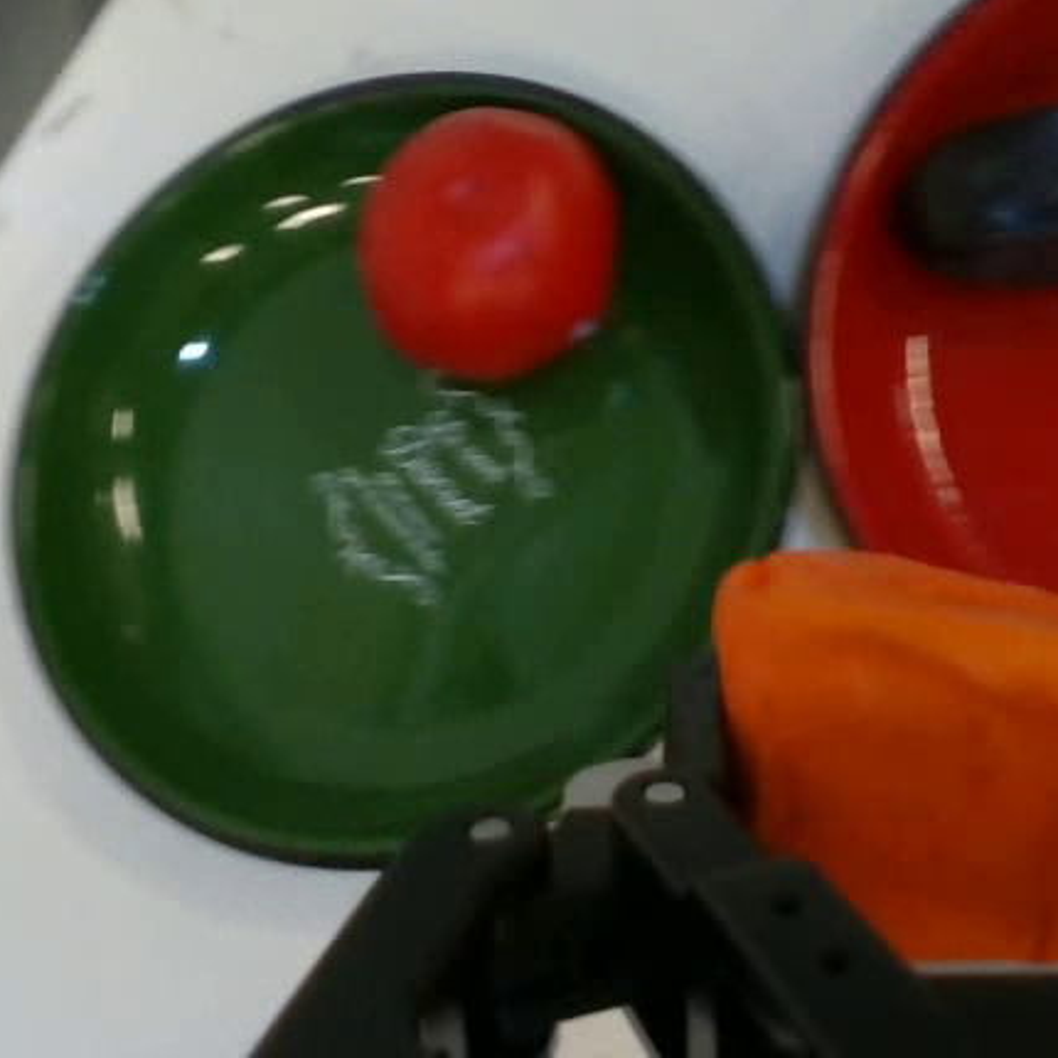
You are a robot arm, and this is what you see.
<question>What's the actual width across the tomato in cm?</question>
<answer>6.9 centimetres.</answer>
